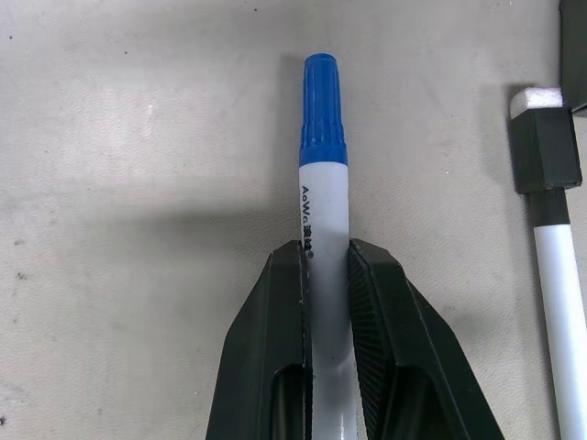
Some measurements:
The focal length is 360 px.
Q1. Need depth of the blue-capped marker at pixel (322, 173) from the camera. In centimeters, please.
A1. 9 centimeters

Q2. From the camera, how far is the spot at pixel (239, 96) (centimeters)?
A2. 11 centimeters

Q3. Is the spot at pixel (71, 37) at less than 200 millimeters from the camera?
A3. Yep

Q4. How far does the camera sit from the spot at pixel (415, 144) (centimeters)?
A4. 11 centimeters

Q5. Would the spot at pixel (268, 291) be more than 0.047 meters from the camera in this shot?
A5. Yep

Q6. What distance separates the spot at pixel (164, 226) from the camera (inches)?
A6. 4 inches

